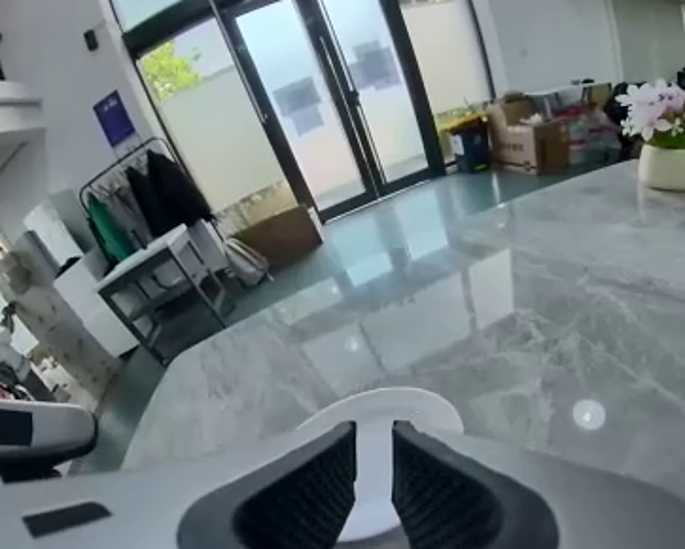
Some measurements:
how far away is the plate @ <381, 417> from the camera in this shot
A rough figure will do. 0.24 m
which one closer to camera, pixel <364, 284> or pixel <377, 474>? Pixel <377, 474>
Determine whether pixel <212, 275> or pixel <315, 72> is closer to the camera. Pixel <212, 275>
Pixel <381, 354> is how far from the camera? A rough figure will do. 0.31 m
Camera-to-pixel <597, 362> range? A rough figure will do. 0.19 m
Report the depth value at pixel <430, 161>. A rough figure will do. 2.97 m
